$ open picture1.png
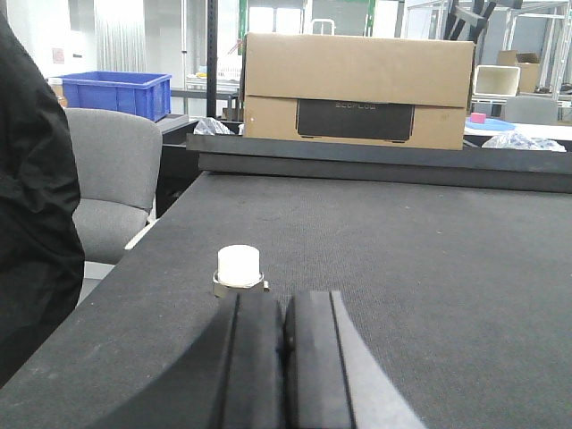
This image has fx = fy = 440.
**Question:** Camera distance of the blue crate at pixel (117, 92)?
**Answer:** 130.0 cm.

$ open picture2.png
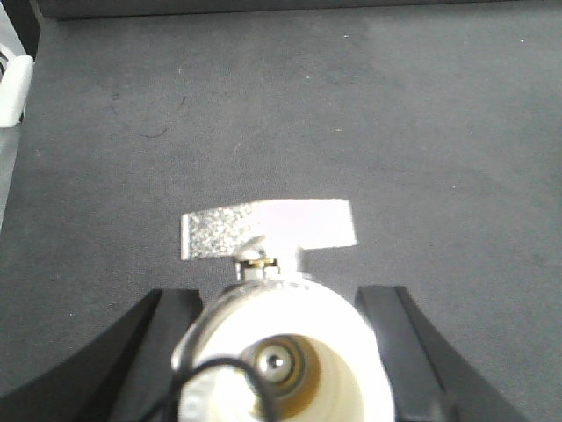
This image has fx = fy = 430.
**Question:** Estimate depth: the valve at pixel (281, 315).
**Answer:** 9.6 cm.

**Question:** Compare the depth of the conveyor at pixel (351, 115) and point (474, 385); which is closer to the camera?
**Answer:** Point (474, 385).

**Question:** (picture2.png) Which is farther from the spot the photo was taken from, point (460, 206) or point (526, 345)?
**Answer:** Point (460, 206).

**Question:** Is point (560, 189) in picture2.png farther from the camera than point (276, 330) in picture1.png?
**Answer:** Yes.

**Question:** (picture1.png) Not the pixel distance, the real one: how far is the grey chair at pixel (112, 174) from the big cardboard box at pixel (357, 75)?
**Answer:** 61.4 cm.

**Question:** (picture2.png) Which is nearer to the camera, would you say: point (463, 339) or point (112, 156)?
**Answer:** Point (463, 339).

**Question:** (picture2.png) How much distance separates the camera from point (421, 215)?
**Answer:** 55.8 cm.

